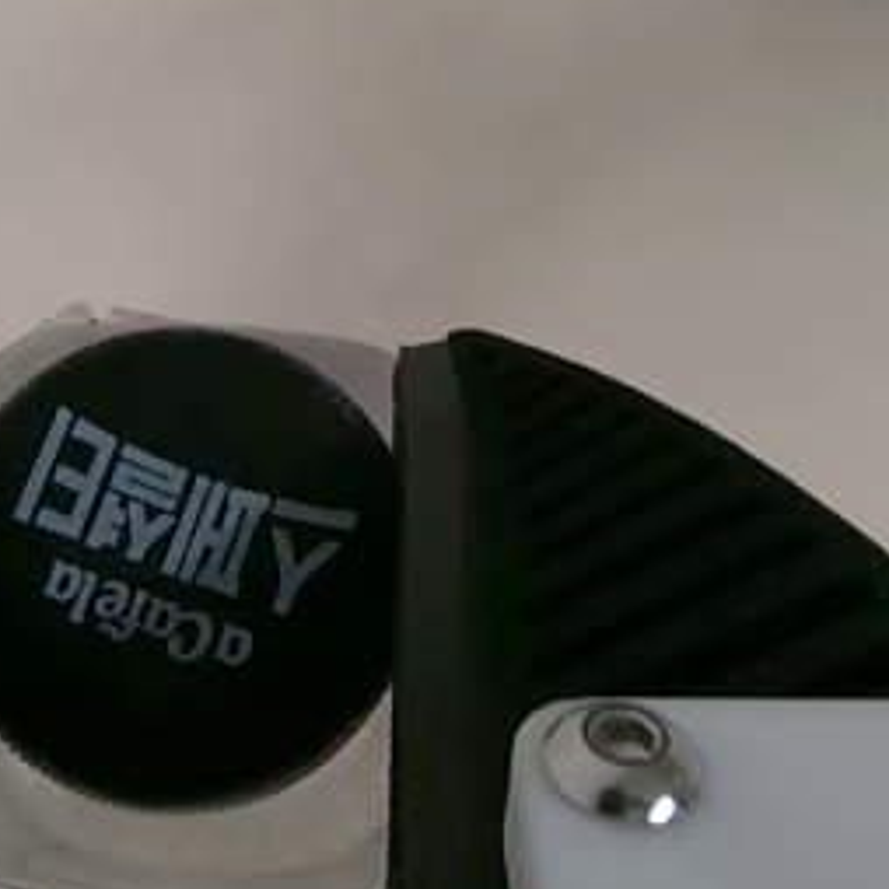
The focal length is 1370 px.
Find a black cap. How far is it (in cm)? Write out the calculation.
Location: (176, 561)
Edges: (171, 330), (171, 806)
Apparent size = 806 − 330 = 476 px
True size ≈ 3.8 cm
Depth = focal length × true size ÷ apparent size = 1370 × 3.8 ÷ 476 = 10.9 cm
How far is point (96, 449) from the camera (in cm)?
11.1
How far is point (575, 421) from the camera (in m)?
0.108
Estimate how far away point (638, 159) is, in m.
0.388
